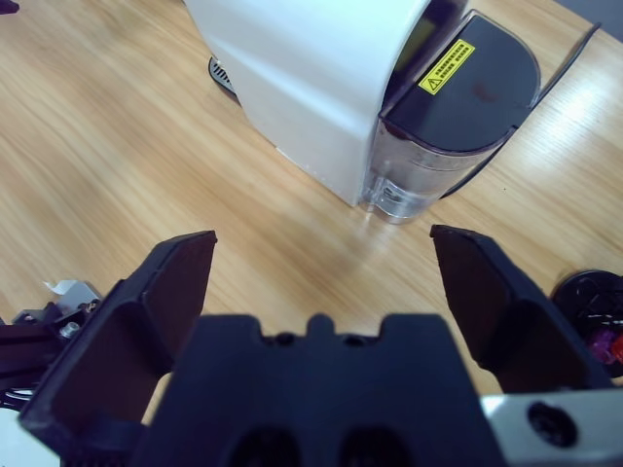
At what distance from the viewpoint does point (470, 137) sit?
172 millimetres

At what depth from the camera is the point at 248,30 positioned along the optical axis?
0.652ft

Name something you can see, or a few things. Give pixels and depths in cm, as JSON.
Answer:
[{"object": "yellow warning label", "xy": [447, 65], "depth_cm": 18.2}]

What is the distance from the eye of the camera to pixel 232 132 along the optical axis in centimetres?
37.1

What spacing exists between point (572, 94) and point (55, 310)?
0.67m

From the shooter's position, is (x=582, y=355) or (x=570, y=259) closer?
(x=582, y=355)

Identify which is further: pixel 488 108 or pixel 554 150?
pixel 554 150

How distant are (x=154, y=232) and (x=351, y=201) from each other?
0.24m

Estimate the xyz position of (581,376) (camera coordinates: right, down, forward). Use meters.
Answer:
(0.056, 0.028, 0.061)

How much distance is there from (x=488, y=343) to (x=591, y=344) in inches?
10.98

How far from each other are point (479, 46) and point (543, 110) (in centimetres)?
24.6

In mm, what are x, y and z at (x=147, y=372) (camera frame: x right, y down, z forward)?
(-51, 37, 85)

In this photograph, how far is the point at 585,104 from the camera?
0.35m

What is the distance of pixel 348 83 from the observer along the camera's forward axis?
17.4cm

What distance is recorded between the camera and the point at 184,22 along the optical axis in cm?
41.2

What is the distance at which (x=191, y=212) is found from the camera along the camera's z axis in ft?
1.16

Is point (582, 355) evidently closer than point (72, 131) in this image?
Yes

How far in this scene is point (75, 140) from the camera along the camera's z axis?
0.38m
